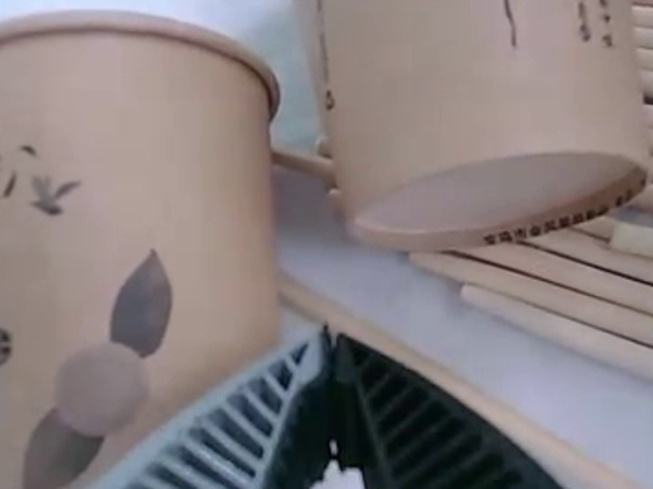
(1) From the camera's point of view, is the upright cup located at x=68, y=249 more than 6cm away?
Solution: yes
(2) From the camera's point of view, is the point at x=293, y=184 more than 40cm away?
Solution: no
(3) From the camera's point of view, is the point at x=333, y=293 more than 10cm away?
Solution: yes
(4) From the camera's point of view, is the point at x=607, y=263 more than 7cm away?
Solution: yes
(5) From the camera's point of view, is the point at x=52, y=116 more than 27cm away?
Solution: no
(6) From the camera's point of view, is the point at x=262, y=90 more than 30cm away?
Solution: no
